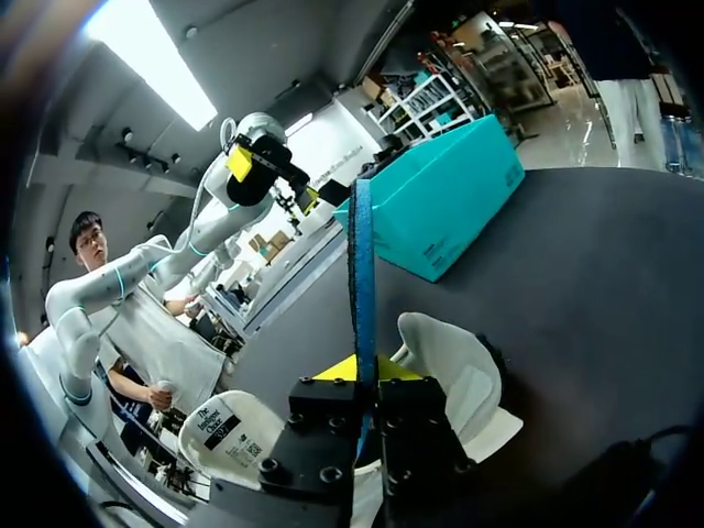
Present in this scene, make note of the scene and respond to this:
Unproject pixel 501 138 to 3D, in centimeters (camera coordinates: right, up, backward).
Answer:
(23.3, 23.5, -31.2)

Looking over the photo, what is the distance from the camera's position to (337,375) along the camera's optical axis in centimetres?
9.4

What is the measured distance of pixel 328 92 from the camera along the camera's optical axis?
3895 mm

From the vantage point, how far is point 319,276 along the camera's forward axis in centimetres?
77.9

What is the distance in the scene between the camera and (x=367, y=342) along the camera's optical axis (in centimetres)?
8.7

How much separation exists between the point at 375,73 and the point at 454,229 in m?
4.859

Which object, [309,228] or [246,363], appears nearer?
[246,363]

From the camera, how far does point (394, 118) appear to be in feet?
13.266

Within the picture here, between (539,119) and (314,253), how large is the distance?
4.256 meters

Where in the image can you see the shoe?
[453,375]

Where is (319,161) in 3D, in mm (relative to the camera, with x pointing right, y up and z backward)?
(-1010, 2214, -4232)

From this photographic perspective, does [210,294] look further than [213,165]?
Yes

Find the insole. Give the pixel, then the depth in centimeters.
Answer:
[362, 270], 8.1 centimeters

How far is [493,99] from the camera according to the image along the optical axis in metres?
2.155

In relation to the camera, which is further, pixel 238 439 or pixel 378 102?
pixel 378 102

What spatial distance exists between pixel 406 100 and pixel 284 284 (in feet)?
11.567

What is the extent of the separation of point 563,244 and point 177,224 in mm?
5624

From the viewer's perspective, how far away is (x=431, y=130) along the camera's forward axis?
3.396 metres

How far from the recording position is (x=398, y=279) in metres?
0.411
